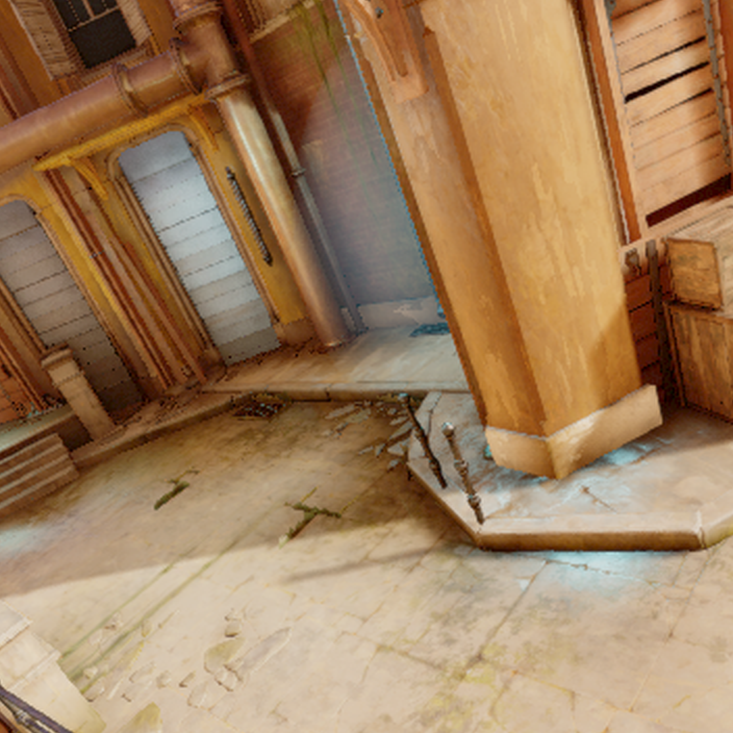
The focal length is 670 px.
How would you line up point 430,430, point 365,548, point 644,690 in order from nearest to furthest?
point 644,690 < point 365,548 < point 430,430

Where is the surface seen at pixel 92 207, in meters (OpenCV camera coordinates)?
(-4.45, -2.49, 11.49)

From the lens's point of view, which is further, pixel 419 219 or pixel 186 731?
pixel 419 219

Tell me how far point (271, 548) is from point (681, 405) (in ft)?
13.5

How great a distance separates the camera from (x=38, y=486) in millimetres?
10753

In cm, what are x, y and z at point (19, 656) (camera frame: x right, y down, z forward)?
(-250, 212, 465)

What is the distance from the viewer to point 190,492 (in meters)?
8.62

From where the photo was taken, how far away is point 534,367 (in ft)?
17.3

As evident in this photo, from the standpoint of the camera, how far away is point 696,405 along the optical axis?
224 inches

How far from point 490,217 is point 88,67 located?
365 inches

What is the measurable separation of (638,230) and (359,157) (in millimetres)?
5161

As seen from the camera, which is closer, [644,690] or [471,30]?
[644,690]

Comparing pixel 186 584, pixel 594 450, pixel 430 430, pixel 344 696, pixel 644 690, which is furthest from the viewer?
pixel 430 430

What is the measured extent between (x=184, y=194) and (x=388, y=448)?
21.6ft

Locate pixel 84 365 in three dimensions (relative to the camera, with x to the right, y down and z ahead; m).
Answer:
(-5.36, 0.08, 13.00)

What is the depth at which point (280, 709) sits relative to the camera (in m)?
4.52

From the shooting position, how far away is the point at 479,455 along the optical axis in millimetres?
6409

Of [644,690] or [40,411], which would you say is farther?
[40,411]

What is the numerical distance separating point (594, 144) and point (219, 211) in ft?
26.5

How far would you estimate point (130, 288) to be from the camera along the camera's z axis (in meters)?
11.8

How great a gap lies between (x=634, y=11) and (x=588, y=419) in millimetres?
3100

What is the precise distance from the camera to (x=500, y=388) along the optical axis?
18.4 feet

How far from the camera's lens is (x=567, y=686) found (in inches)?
150
